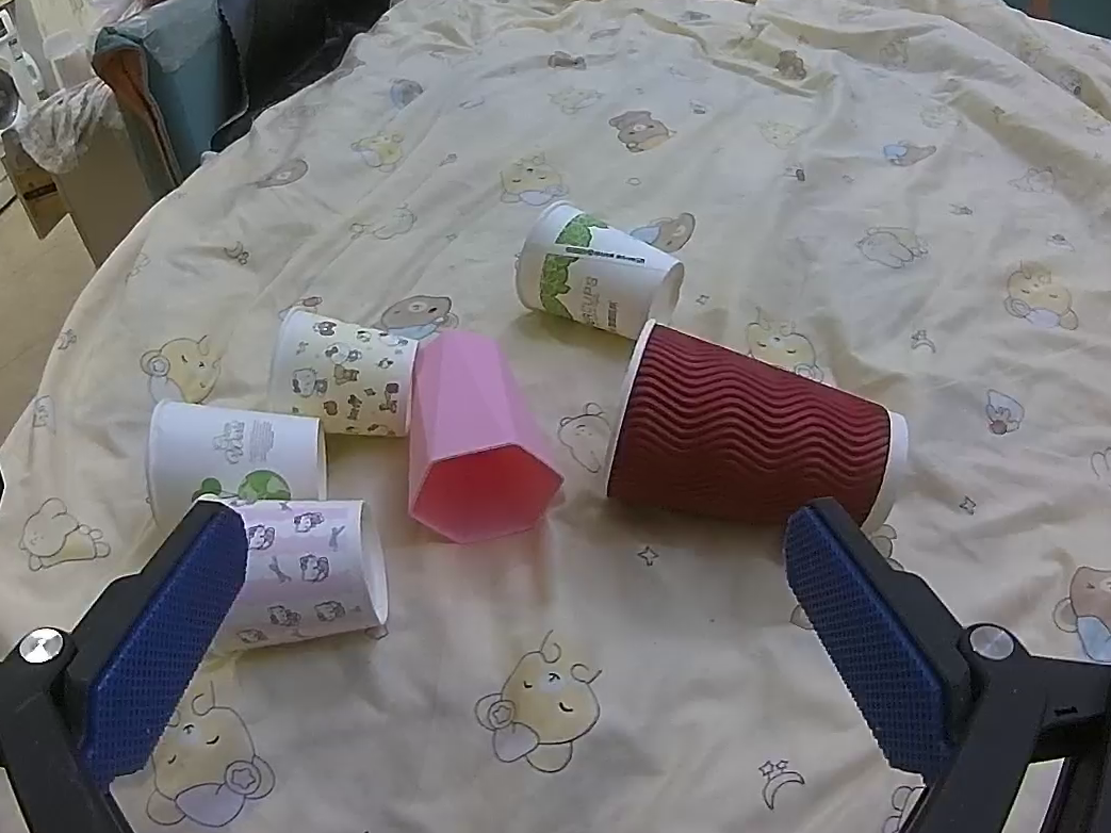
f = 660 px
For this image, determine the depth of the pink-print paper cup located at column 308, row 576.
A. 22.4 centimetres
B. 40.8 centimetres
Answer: A. 22.4 centimetres
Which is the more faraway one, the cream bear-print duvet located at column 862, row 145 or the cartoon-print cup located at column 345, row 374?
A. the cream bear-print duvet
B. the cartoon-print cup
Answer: A. the cream bear-print duvet
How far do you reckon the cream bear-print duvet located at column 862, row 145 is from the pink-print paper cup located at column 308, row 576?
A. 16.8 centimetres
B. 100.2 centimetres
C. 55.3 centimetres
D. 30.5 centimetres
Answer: C. 55.3 centimetres
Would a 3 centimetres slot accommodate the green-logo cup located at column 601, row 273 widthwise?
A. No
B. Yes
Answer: A. No
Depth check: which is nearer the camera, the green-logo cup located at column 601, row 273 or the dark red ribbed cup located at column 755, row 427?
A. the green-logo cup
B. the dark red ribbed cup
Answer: B. the dark red ribbed cup
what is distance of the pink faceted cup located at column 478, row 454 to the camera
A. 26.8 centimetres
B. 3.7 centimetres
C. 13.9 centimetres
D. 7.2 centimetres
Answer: A. 26.8 centimetres
